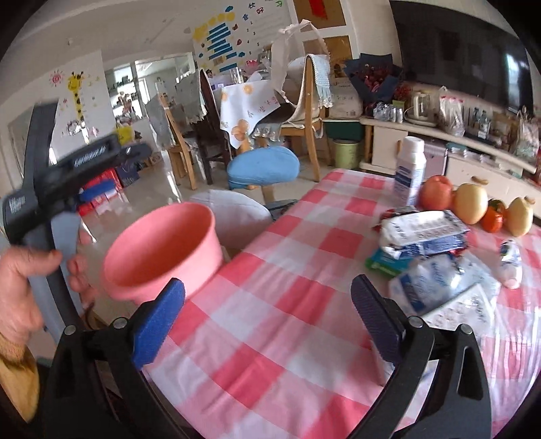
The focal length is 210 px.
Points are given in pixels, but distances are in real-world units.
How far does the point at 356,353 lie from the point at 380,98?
4.909 ft

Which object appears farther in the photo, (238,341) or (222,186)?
(222,186)

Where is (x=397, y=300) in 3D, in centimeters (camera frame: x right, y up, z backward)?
(14.1, -8.6, -18.0)

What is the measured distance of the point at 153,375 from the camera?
0.524 feet

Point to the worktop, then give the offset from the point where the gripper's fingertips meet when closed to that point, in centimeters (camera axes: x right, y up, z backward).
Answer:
(291, 304), offset (2.7, -6.2, -10.0)

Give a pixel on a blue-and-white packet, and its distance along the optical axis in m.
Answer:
(424, 233), 0.201 m

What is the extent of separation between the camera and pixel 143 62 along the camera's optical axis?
271.4cm

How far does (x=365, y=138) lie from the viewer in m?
1.267

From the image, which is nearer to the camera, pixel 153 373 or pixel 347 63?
pixel 153 373

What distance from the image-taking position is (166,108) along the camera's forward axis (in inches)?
51.08

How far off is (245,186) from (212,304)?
54.1cm

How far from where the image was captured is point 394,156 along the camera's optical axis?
115.8 cm

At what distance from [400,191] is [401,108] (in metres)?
1.185

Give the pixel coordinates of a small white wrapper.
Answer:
[511, 263]

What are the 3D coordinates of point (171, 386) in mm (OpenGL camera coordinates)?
(-103, -179, -150)

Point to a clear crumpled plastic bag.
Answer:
(436, 284)

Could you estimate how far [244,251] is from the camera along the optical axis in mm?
321

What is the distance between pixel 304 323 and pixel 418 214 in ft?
0.659

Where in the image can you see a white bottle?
[409,169]

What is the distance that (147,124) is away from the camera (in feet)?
9.177

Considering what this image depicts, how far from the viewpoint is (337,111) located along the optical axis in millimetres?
1354

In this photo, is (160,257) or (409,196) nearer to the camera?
(409,196)
